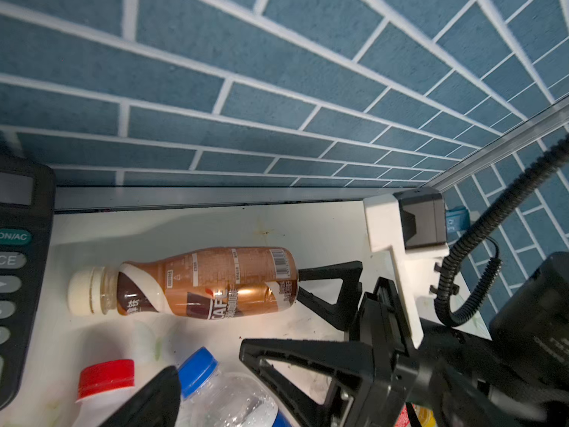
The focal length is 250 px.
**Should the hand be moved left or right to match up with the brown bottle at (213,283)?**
It's left for the brown bottle at (213,283).

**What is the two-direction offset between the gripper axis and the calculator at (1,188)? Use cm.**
The alignment correction needed for the calculator at (1,188) in gripper coordinates is 19.7 cm to the left and 3.5 cm up.

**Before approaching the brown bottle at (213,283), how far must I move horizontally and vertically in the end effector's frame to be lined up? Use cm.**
Go 6.8 cm to the left and 3.7 cm down.

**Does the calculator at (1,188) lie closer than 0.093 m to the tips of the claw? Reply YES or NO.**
NO

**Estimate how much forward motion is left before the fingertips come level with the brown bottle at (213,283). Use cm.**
9.8 cm or so.

